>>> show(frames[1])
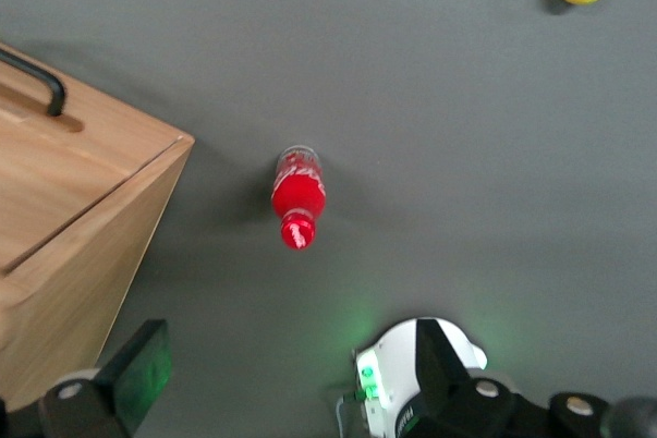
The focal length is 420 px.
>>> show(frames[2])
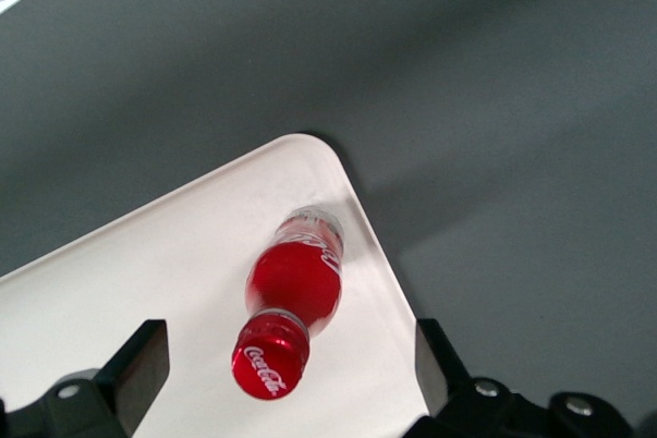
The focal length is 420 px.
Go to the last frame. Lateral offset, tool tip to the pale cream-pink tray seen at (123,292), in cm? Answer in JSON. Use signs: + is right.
{"right_cm": -14.6}
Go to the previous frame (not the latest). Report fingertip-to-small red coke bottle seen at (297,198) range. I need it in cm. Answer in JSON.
{"answer_cm": 22.3}
